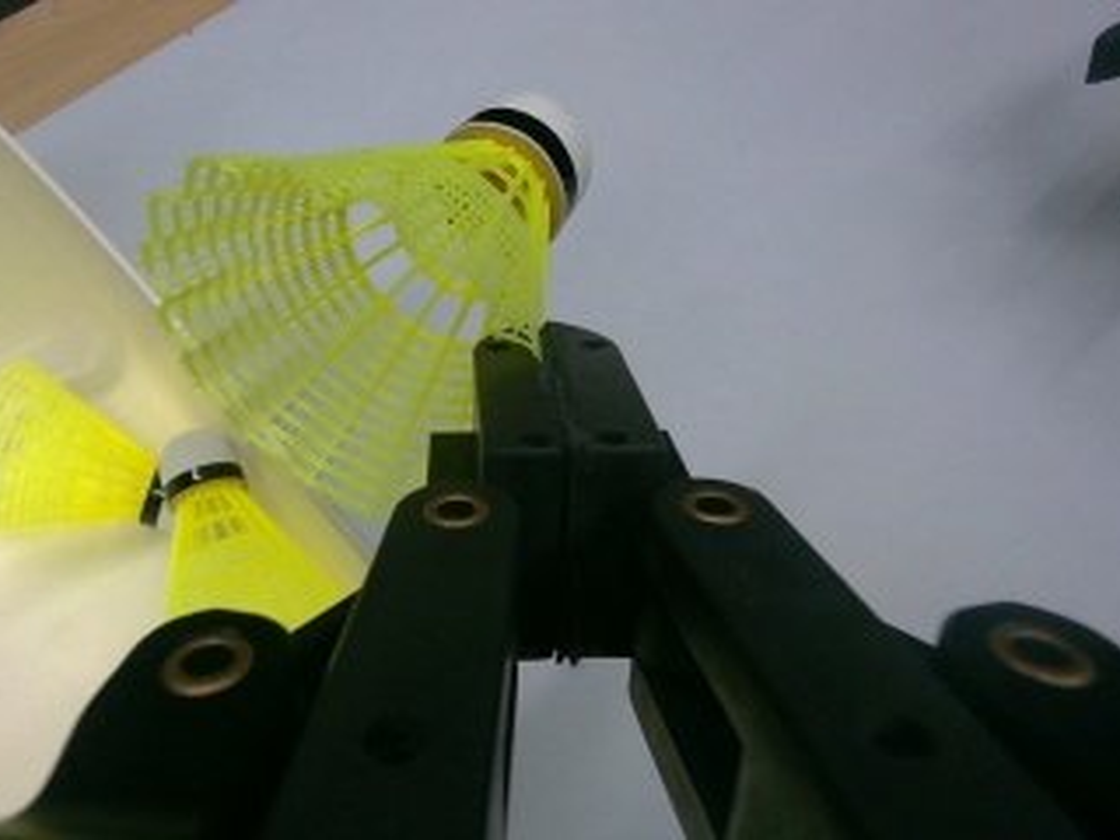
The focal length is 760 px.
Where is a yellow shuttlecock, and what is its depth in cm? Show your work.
Position in the image: (50, 470)
Edge pixels: (45, 377), (55, 527)
Size in pixels = sqrt((55 - 45)^2 + (527 - 377)^2) = 150 px
Actual size ≈ 5.2 cm
Distance from the camera = focal length * actual size / size in pixels = 760 * 5.2 / 150 = 26.3 cm
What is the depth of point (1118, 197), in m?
0.377
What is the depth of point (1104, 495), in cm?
31.3
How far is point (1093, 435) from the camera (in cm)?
32.4
